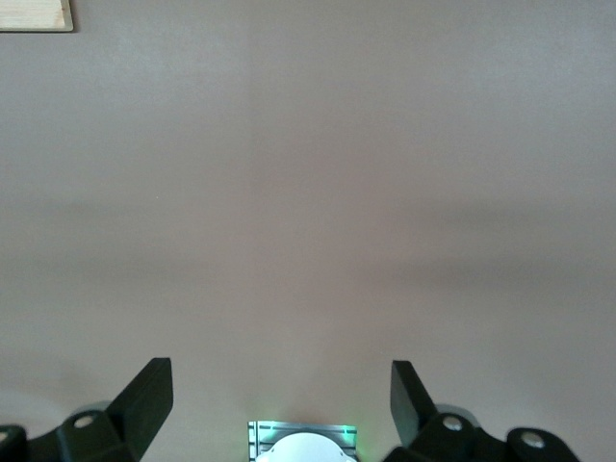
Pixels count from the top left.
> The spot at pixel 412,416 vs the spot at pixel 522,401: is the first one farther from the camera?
no
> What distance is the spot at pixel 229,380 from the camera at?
roughly 64.2 centimetres
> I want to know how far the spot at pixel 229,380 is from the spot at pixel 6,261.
roughly 40.8 centimetres
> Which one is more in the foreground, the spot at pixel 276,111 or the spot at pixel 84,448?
the spot at pixel 84,448
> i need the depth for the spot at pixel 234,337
roughly 61.4 centimetres
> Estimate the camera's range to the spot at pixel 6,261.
roughly 58.9 centimetres
